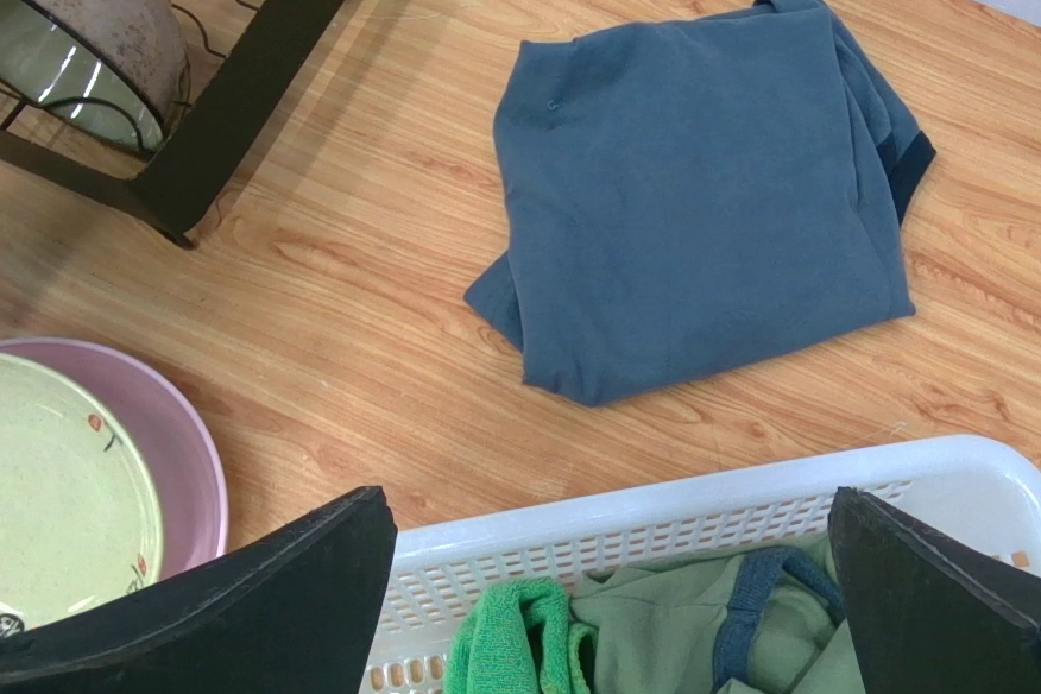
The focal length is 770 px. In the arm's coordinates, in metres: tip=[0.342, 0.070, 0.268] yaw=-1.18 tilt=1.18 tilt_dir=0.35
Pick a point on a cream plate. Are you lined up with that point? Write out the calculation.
Cream plate: pixel (14, 504)
Where the gripper would land if lowered straight down: (576, 587)
Offset right in the picture: about -0.264 m
Offset up in the picture: about 0.039 m
Picture right, in the arm's axes = (cos(yaw), sin(yaw)) = (cos(-1.18), sin(-1.18)) = (0.381, -0.925)
Picture up, in the arm's axes = (-sin(yaw), cos(yaw)) = (0.925, 0.381)
Move = offset right * picture right + offset up * picture up = -0.264 * (0.381, -0.925) + 0.039 * (0.925, 0.381) = (-0.065, 0.259) m
Goal = tip + move = (0.342, 0.070) + (-0.065, 0.259) = (0.277, 0.329) m
Length of the move = sqrt((-0.065)^2 + 0.259^2) = 0.267 m
Lined up (within 0.02 m)? 0.267 >= 0.02, so no
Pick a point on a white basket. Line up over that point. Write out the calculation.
White basket: pixel (960, 480)
Where the gripper would land if lowered straight down: (576, 587)
Offset right in the picture: about 0.157 m
Offset up in the picture: about 0.040 m
Picture right, in the arm's axes = (cos(yaw), sin(yaw)) = (cos(-1.18), sin(-1.18)) = (0.381, -0.925)
Picture up, in the arm's axes = (-sin(yaw), cos(yaw)) = (0.925, 0.381)
Move = offset right * picture right + offset up * picture up = 0.157 * (0.381, -0.925) + 0.040 * (0.925, 0.381) = (0.097, -0.130) m
Goal = tip + move = (0.342, 0.070) + (0.097, -0.130) = (0.439, -0.060) m
Length of the move = sqrt(0.097^2 + (-0.130)^2) = 0.162 m
Lined up before the move (within 0.02 m)? 0.162 >= 0.02, so no
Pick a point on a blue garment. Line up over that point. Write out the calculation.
Blue garment: pixel (717, 153)
Where the gripper would land if lowered straight down: (576, 587)
Offset right in the picture: about 0.074 m
Offset up in the picture: about 0.232 m
Picture right, in the arm's axes = (cos(yaw), sin(yaw)) = (cos(-1.18), sin(-1.18)) = (0.381, -0.925)
Picture up, in the arm's axes = (-sin(yaw), cos(yaw)) = (0.925, 0.381)
Move = offset right * picture right + offset up * picture up = 0.074 * (0.381, -0.925) + 0.232 * (0.925, 0.381) = (0.243, 0.020) m
Goal = tip + move = (0.342, 0.070) + (0.243, 0.020) = (0.585, 0.090) m
Length of the move = sqrt(0.243^2 + 0.020^2) = 0.244 m
Lined up before the move (within 0.02 m)? 0.244 >= 0.02, so no
